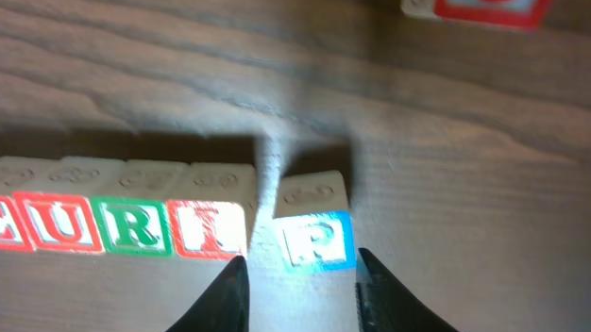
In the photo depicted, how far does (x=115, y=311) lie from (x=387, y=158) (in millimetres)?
195

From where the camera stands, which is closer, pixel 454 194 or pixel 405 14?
pixel 405 14

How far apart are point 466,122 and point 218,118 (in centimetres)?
10.4

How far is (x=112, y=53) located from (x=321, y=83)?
8.3 centimetres

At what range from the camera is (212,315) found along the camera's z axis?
0.06 metres

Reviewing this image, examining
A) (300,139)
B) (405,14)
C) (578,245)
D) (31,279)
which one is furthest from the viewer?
(31,279)

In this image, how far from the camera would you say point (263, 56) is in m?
0.12

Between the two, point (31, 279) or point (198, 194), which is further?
point (31, 279)

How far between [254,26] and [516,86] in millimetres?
104

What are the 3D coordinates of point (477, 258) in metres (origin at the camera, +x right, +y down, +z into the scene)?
(0.097, 0.050, 0.163)

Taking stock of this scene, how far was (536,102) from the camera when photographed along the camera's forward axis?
12.2cm

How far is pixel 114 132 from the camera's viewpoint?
0.14m

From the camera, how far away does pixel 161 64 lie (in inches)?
4.75

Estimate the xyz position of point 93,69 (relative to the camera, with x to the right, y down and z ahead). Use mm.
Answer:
(-82, -39, 122)

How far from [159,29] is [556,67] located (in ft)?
0.50

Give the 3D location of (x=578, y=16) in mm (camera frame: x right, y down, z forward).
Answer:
(99, -53, 108)

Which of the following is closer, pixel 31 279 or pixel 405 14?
pixel 405 14

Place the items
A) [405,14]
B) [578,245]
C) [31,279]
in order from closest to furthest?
[405,14] → [578,245] → [31,279]

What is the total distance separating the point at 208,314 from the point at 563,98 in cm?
14.9

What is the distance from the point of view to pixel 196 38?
11.5 centimetres

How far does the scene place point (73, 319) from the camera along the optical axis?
20.2 cm

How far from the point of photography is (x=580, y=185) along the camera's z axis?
13.9 centimetres

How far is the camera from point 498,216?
0.15 m
